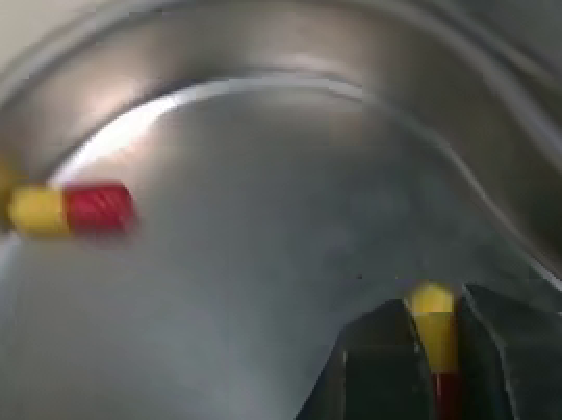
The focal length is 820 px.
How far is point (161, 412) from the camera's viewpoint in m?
0.131

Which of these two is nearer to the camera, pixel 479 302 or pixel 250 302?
pixel 479 302

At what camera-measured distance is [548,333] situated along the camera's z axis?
79mm

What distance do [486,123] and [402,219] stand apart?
0.022 m

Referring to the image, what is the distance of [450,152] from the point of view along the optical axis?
0.483 feet

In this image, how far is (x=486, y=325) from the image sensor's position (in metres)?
0.083

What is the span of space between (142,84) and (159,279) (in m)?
0.036

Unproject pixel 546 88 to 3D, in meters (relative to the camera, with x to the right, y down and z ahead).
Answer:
(0.043, -0.020, 0.132)

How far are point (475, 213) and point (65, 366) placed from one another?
73mm

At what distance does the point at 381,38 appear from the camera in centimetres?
14.9

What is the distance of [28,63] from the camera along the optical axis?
14.3 centimetres

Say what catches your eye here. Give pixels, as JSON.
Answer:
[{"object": "red-yellow capsule", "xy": [429, 304]}]

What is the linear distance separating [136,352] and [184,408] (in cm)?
1.3

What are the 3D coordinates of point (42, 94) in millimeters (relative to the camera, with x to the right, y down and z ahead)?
(-39, -19, 142)

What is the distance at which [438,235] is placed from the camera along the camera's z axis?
0.464 ft

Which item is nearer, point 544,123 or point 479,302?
point 479,302

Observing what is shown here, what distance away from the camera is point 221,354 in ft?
0.443

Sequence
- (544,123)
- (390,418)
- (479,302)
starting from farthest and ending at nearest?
(544,123) → (479,302) → (390,418)
